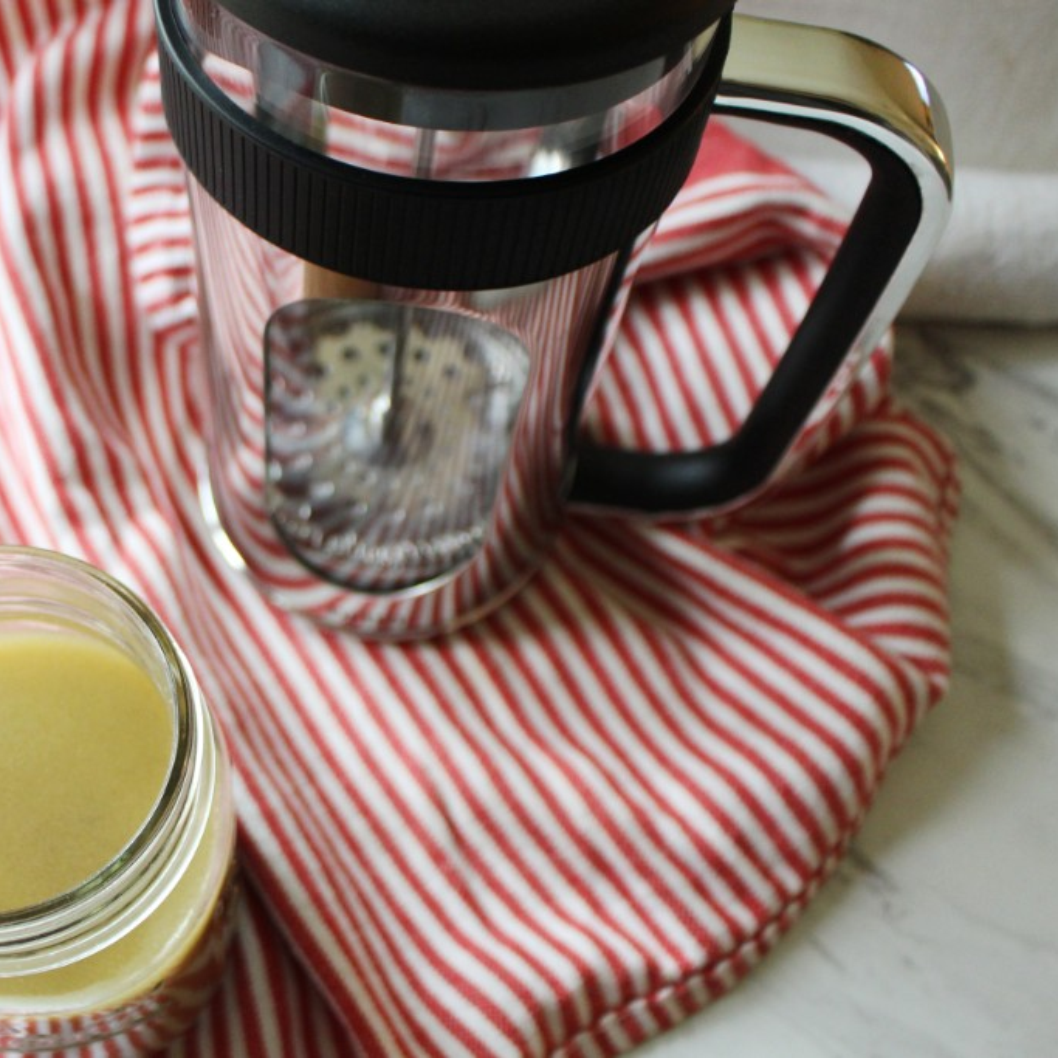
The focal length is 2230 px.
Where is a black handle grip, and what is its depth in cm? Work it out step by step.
Location: (846, 284)
Endpoints: (690, 513), (899, 61)
Size in pixels = √((899 − 690)² + (513 − 61)²) = 498 px
Real size ≈ 11.0 cm
Distance from the camera = focal length × real size ÷ size in pixels = 2230 × 11.0 ÷ 498 = 49.3 cm
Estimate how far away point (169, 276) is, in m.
0.60
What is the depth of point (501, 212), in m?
0.43
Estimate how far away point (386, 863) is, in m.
0.53
